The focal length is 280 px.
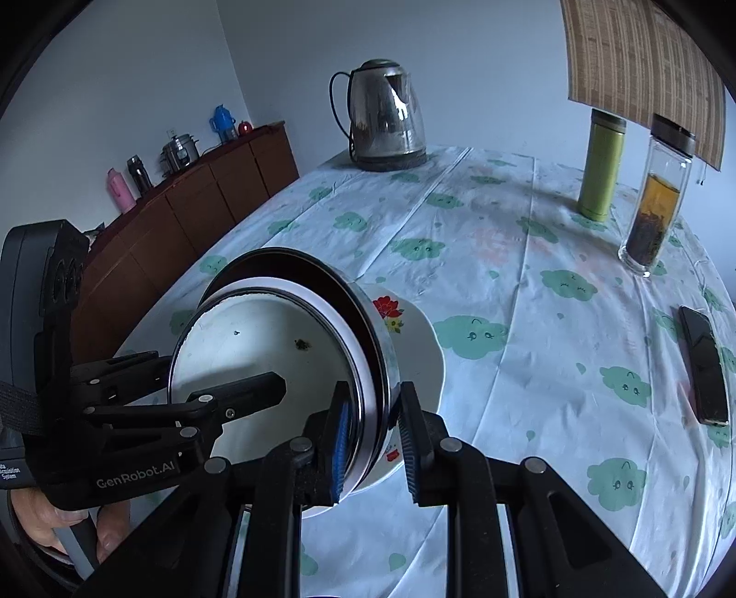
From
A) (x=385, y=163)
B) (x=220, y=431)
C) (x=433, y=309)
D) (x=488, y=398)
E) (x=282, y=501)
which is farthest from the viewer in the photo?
(x=385, y=163)

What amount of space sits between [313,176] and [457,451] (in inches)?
25.28

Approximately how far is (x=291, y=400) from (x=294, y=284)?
7.1 centimetres

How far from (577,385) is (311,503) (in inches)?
9.07

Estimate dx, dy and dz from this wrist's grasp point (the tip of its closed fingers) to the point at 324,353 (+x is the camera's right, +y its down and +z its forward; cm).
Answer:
(-2.4, -1.8, 1.1)

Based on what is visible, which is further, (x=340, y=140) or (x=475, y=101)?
(x=340, y=140)

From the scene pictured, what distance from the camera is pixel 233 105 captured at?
1.798 m

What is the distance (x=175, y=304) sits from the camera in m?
0.354

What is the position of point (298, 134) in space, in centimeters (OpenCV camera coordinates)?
(-61.3, -154.9, 198.3)

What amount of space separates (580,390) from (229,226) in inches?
88.76

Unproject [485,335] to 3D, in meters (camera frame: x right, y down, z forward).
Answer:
(0.102, 0.017, 0.238)

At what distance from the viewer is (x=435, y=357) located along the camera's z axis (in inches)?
7.36

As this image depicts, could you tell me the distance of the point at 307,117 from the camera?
182.1 centimetres

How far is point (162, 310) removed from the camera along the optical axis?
35.3 cm

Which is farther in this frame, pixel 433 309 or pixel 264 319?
pixel 433 309

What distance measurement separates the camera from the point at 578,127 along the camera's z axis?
99.5cm

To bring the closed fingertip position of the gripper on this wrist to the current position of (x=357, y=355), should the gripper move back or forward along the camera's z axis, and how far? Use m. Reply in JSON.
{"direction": "back", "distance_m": 0.020}

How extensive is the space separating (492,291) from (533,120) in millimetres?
1617

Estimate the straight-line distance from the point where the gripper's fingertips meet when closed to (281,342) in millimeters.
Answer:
60

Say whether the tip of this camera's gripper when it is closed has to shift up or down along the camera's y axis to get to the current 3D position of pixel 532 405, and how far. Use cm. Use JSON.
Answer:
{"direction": "down", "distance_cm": 3.3}

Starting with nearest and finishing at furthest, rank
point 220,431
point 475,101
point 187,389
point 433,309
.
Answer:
1. point 220,431
2. point 187,389
3. point 433,309
4. point 475,101

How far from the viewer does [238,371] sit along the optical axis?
0.493ft

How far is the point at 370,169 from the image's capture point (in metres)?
0.542

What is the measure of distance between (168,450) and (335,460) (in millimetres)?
58

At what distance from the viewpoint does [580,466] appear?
0.147m

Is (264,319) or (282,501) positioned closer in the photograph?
(282,501)

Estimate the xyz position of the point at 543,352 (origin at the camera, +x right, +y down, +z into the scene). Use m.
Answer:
(0.154, 0.032, 0.217)
